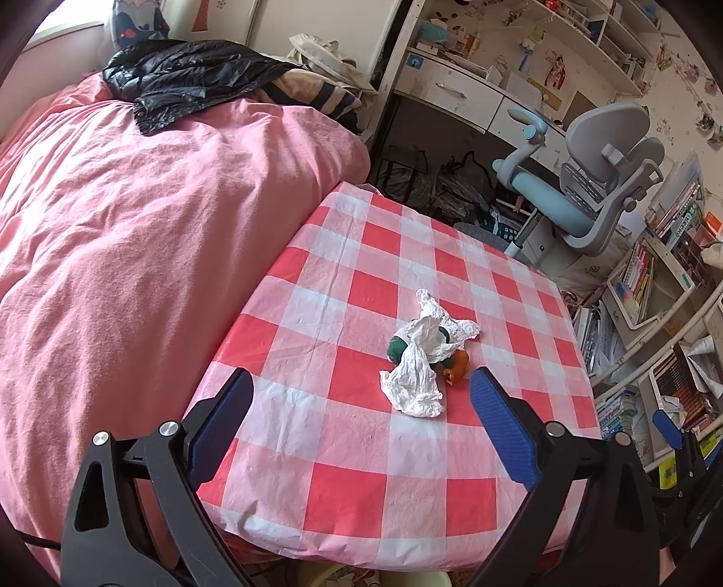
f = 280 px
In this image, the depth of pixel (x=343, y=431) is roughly 7.8 inches.
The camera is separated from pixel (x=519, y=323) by 14.5 inches.
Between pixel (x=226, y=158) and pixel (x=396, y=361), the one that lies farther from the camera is pixel (x=226, y=158).
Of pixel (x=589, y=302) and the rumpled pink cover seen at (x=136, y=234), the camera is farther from pixel (x=589, y=302).
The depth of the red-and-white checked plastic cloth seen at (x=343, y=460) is 7.1 inches.
